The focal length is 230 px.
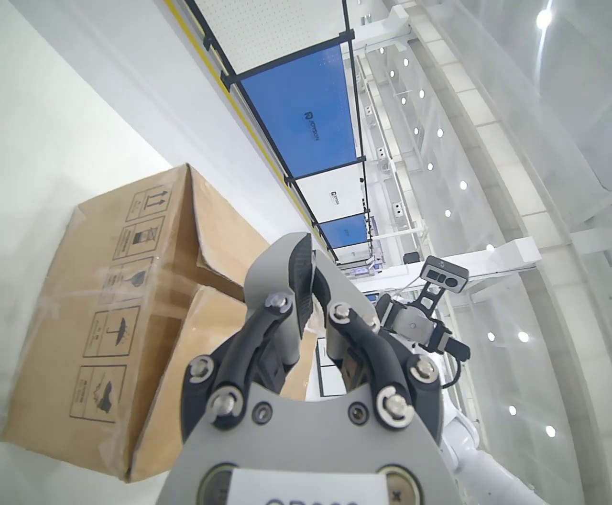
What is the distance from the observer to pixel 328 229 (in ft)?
16.34

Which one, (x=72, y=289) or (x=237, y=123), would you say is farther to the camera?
(x=237, y=123)

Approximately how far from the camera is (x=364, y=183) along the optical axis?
3.65m

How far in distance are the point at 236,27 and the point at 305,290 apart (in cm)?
240.4

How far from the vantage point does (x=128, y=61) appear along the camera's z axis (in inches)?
40.52

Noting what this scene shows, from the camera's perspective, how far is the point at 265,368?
0.08 metres

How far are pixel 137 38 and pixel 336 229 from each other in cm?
420.2

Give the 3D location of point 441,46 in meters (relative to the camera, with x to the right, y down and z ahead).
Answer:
(3.642, -5.834, 5.984)

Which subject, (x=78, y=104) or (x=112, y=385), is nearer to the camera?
(x=112, y=385)

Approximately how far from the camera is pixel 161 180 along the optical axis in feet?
0.70

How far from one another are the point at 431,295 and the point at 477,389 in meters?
7.79

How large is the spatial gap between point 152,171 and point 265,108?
2.40 metres

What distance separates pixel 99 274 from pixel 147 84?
4.876 feet

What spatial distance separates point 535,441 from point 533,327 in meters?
2.57

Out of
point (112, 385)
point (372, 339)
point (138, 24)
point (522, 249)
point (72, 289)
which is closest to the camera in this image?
point (372, 339)

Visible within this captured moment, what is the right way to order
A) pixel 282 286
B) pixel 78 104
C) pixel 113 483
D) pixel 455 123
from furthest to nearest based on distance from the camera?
pixel 455 123 > pixel 78 104 > pixel 113 483 > pixel 282 286

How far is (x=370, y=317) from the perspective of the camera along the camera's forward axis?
92mm

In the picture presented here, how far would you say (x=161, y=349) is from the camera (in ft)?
0.50

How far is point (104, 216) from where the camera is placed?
0.703ft

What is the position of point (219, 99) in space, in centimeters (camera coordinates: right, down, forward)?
(-77.7, -128.7, 186.1)

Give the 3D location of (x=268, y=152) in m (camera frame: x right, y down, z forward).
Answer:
(-0.540, -1.267, 2.847)

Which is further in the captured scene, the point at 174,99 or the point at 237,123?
the point at 237,123

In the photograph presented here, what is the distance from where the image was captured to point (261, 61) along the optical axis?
1907 millimetres
